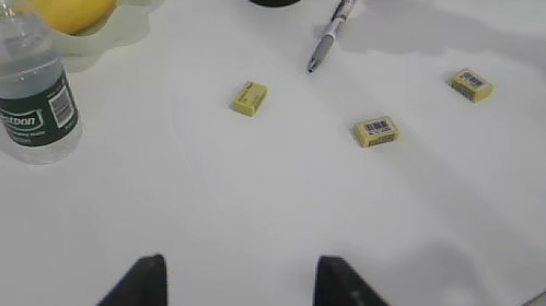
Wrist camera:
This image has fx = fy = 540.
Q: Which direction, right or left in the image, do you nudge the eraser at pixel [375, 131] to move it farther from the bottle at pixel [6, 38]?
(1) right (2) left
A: 1
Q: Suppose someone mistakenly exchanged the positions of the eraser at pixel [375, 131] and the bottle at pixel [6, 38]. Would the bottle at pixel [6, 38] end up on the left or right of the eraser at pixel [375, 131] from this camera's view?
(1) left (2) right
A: 2
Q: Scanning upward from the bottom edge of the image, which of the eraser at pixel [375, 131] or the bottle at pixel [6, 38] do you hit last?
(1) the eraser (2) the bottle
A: 2
